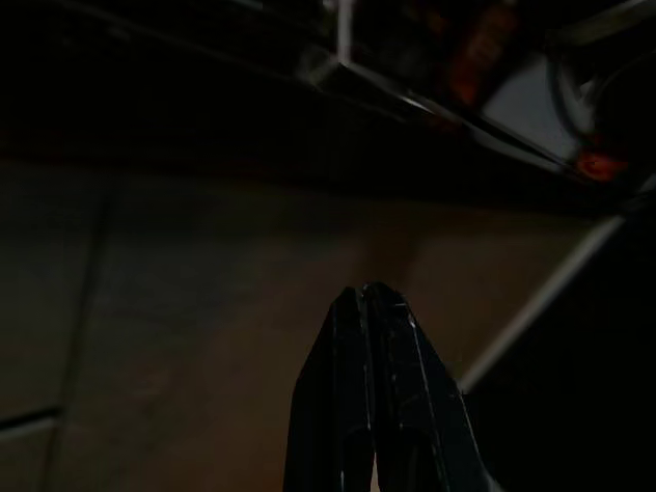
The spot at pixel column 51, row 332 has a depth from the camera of 0.23 meters.
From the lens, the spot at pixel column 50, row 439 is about 0.29 meters away.
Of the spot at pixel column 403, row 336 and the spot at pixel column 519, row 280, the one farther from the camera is the spot at pixel column 519, row 280.
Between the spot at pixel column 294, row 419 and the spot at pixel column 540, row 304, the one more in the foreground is the spot at pixel column 294, row 419.
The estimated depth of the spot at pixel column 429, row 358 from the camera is 0.08 meters.
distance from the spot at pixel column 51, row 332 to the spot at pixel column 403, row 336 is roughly 0.22 meters
